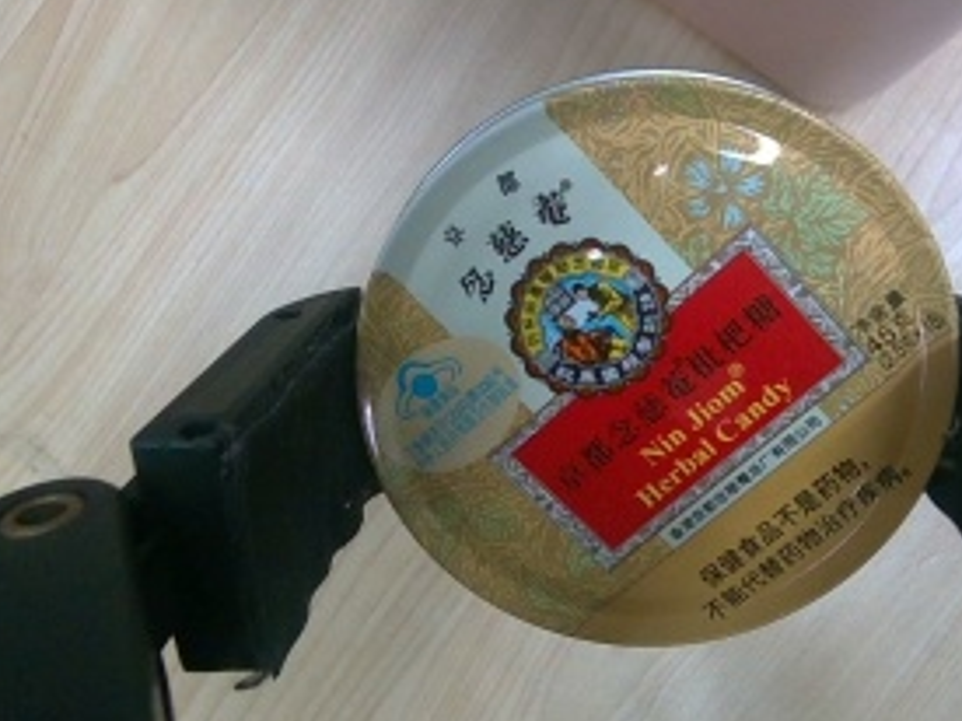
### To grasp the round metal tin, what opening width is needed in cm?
6.7 cm.

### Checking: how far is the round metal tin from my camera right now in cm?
8.2 cm.

